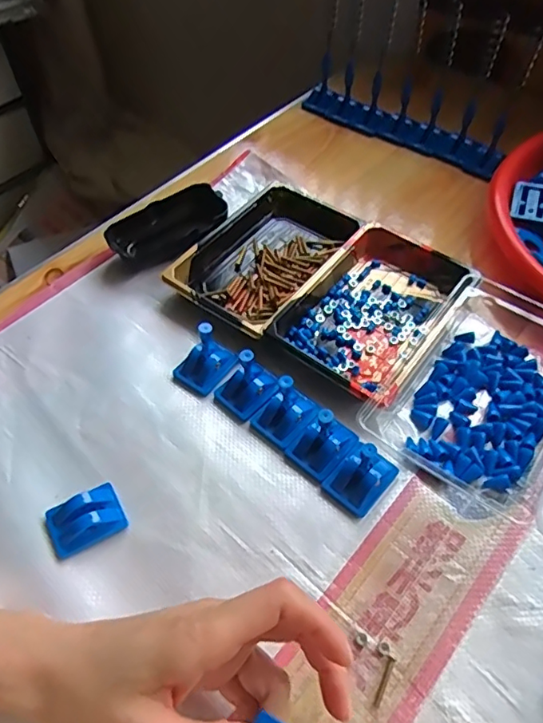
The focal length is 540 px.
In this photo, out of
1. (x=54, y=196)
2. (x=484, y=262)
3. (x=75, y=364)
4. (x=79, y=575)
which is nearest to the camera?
(x=79, y=575)

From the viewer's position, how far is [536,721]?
28.4 cm

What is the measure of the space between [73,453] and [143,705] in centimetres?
18.9

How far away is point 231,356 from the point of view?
1.378ft

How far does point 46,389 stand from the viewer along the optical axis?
415 mm

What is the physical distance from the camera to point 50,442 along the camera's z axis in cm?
38.3

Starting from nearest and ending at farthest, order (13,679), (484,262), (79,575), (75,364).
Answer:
(13,679)
(79,575)
(75,364)
(484,262)

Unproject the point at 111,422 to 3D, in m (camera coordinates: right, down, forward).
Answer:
(-0.116, 0.044, 0.394)

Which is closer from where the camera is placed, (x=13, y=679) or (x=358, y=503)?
(x=13, y=679)

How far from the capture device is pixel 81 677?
24.1 centimetres

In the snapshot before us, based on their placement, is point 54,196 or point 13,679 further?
point 54,196

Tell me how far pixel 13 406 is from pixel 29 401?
0.012 metres

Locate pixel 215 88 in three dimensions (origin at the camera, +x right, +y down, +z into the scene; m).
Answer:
(-0.135, -0.655, 1.300)

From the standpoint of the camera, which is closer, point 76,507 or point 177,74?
point 76,507

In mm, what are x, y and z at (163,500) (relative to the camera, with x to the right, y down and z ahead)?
(-71, 91, 356)

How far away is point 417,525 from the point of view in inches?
13.62

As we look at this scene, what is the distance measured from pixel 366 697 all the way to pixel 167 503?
0.161 meters

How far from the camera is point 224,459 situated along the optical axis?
37.6cm

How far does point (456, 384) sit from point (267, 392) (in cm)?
14.1

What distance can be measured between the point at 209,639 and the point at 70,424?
0.687ft

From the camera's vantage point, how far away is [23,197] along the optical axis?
1.153m

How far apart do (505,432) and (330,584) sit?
16.1cm

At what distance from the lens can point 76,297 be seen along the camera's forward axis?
1.557 feet
